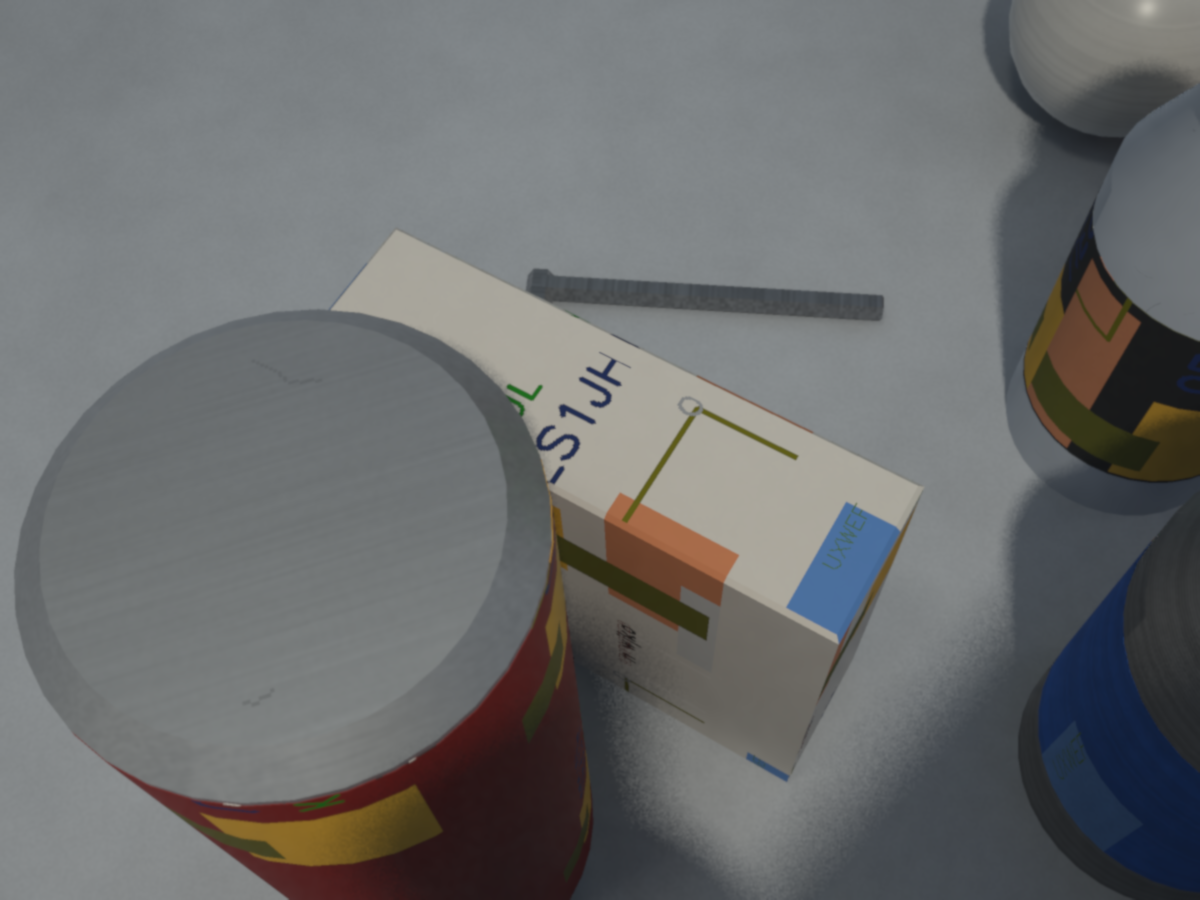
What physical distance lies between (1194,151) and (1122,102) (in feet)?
0.301

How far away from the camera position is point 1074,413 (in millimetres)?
255

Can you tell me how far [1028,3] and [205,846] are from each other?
24.2 cm

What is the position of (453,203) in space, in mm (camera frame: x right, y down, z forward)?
(-34, -57, 316)

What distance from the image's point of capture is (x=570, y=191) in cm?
31.7

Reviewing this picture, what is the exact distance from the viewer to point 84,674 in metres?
0.124

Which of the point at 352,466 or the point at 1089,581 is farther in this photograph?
the point at 1089,581

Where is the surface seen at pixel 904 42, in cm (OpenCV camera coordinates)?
(7.5, -10.1, 33.5)

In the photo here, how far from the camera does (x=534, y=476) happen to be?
0.135 metres

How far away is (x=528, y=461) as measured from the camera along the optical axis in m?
0.136

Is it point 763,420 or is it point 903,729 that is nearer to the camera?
point 763,420

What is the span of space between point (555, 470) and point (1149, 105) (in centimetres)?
17.3

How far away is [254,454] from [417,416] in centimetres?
1.6

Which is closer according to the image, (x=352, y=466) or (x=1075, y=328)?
(x=352, y=466)

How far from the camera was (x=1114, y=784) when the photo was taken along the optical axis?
0.693ft

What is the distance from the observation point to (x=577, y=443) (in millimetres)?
199

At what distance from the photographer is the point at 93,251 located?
31.2 centimetres
